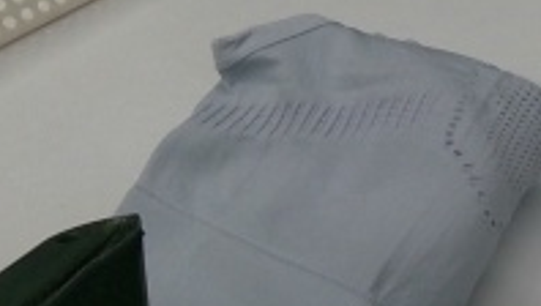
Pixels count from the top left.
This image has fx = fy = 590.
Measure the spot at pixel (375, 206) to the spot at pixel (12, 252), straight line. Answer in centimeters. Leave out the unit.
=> 19.6
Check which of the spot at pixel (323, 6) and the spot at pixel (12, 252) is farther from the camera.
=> spot at pixel (323, 6)
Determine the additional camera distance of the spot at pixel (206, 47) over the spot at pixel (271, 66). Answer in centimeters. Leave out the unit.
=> 15.3
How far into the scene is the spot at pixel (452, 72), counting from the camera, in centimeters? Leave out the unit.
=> 23.7
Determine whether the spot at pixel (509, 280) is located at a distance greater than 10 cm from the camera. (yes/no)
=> Yes
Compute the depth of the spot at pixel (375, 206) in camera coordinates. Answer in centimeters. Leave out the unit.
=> 21.8
